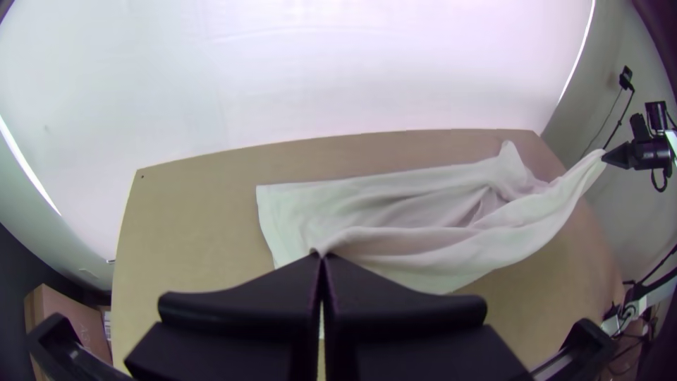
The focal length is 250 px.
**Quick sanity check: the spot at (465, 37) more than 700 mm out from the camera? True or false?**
False

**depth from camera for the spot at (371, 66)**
About 404 mm

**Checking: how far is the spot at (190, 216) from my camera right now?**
About 345 mm

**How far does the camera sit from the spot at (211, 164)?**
About 415 mm

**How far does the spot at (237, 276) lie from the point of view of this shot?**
About 296 mm

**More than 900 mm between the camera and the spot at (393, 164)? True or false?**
False

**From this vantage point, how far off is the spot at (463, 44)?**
About 391 mm

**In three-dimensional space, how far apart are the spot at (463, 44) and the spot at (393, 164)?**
About 324 mm

